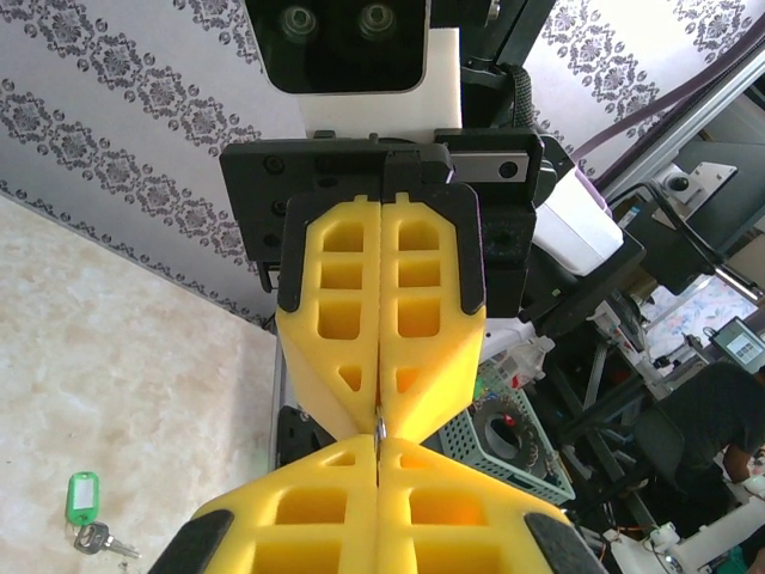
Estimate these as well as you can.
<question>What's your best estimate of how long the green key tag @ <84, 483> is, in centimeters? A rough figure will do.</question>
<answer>4 cm or so.</answer>
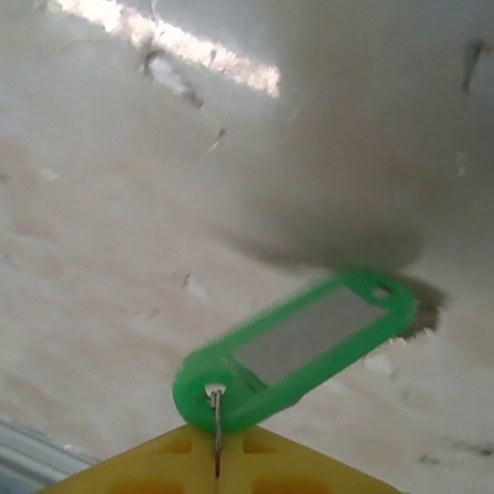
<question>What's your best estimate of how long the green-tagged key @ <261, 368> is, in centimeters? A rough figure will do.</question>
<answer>5 cm or so.</answer>
